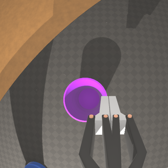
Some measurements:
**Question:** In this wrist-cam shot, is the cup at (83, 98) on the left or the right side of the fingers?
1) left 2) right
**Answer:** 1)

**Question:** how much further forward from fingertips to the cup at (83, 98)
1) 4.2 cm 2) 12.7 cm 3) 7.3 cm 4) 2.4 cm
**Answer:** 2)

